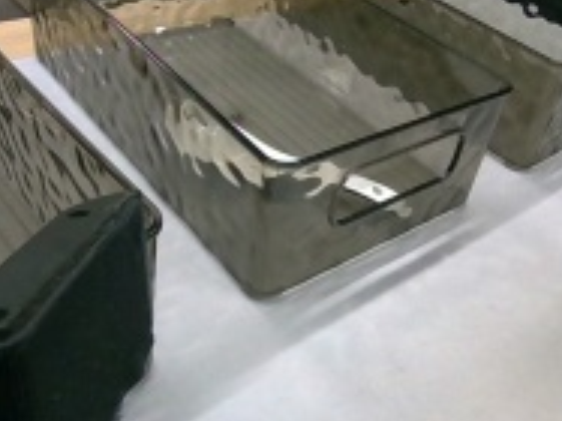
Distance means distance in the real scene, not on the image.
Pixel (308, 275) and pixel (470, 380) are 8 centimetres apart.
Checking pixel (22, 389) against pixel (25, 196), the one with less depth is pixel (22, 389).
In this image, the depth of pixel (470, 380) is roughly 27 centimetres.
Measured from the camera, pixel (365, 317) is 29 centimetres away.
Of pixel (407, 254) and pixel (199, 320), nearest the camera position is pixel (199, 320).
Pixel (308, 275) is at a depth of 30 centimetres.
